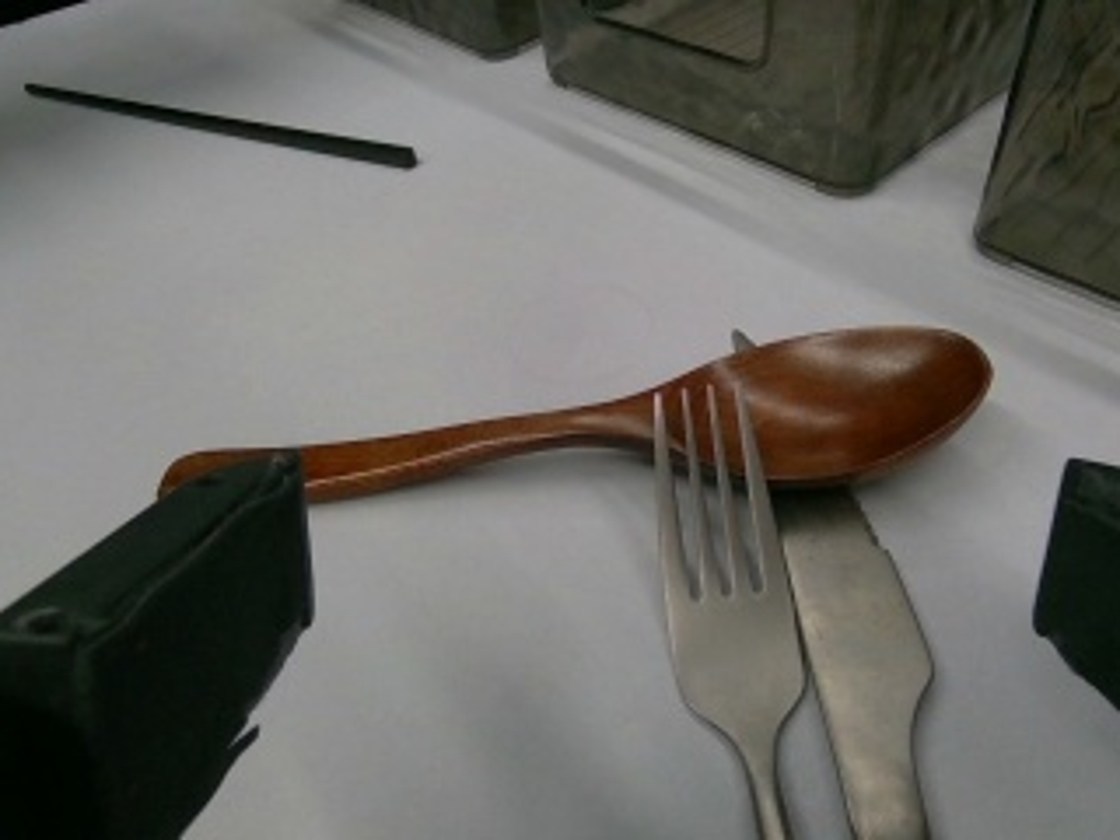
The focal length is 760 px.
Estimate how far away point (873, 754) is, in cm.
12.3
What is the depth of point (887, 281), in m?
0.201
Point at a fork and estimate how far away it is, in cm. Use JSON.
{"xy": [726, 579], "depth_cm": 14.9}
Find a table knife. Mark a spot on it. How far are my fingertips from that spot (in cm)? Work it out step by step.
Where the fingertips would meet: at (654, 464), depth ≈ 11.2 cm
Table knife: at (859, 645), depth ≈ 13.6 cm
Forward = object depth - fingertip depth = 13.6 - 11.2 = 2.4 cm
Right of the fingertips ≈ 3.9 cm
Down from the fingertips ≈ 3.4 cm
Distance = √(forward² + right² + down²) = √(2.4² + 3.9² + 3.4²) = 5.7 cm
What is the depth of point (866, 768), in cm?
12.2
